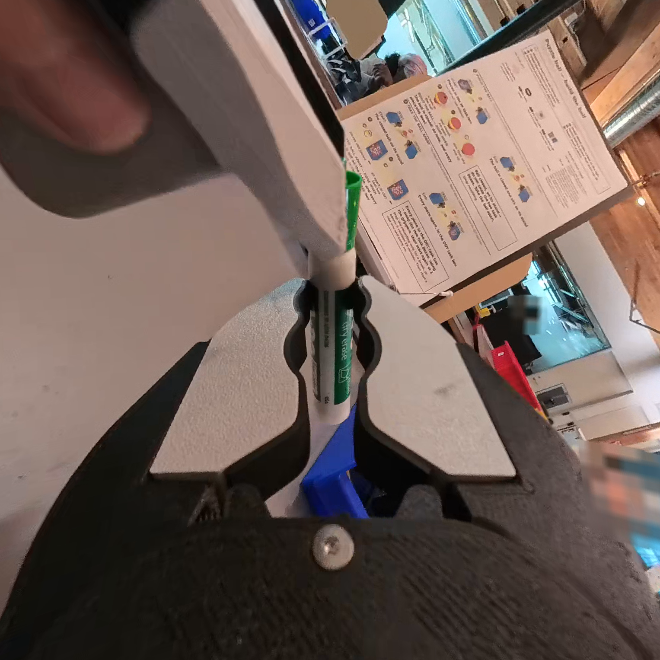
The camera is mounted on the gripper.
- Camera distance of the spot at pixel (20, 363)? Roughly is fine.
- 0.18 metres
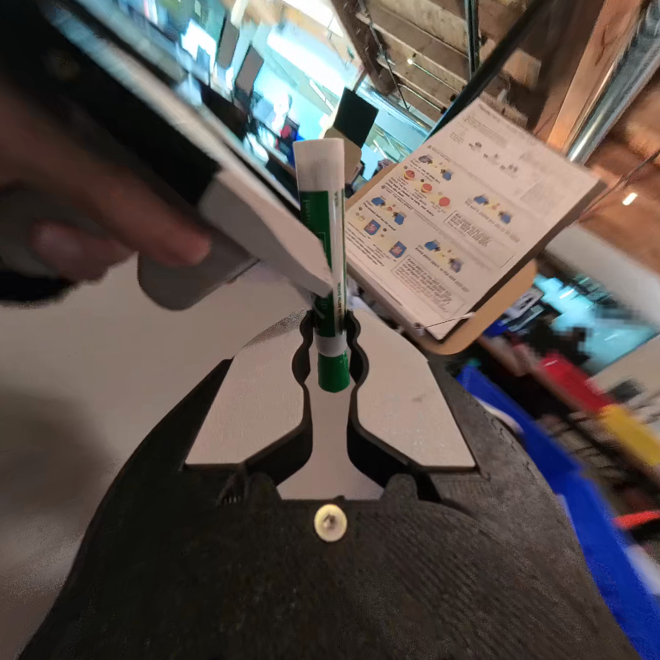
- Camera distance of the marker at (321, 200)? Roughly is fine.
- 0.10 metres
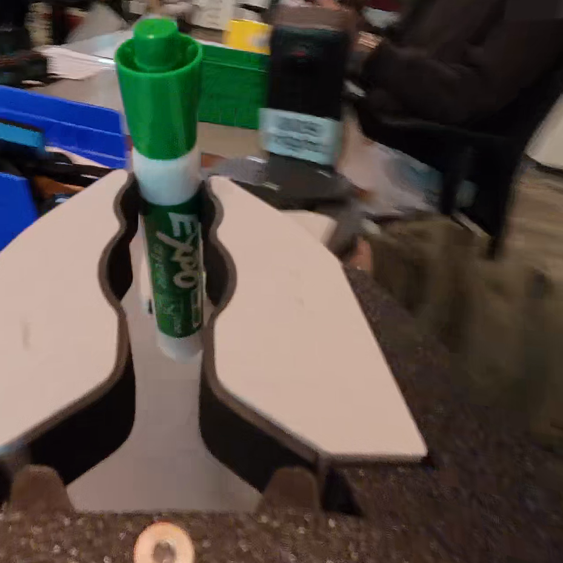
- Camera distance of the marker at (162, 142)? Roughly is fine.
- 0.10 metres
